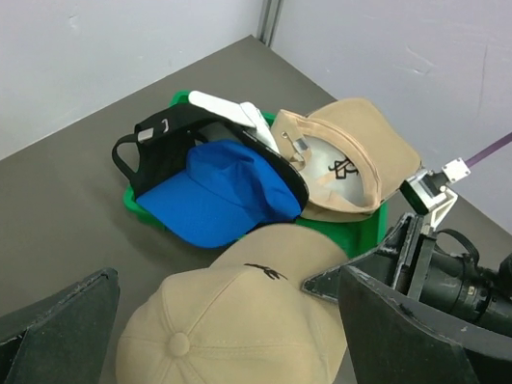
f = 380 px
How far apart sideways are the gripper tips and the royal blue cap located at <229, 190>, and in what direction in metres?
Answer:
Right: 0.003 m.
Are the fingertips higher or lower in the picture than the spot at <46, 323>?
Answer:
Higher.
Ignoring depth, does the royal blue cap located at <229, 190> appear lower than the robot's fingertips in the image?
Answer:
No.
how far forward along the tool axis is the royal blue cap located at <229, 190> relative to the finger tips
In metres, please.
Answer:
0.289 m.
